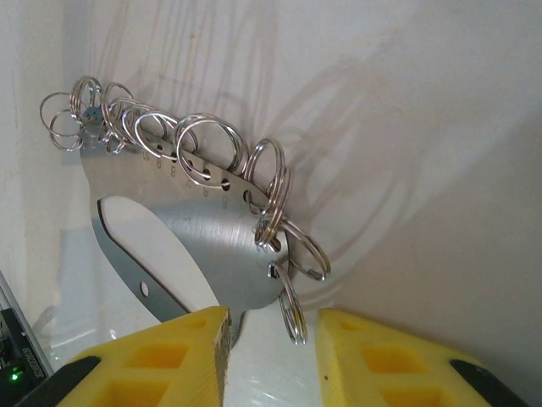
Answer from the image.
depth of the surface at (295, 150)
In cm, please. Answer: About 9.3 cm
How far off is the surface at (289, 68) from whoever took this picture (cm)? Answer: About 9.2 cm
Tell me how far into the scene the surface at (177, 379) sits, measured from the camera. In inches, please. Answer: About 2.3 in
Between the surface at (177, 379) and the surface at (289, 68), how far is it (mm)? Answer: About 79 mm
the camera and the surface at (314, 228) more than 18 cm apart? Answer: No
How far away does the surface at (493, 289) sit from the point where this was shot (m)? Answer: About 0.066 m
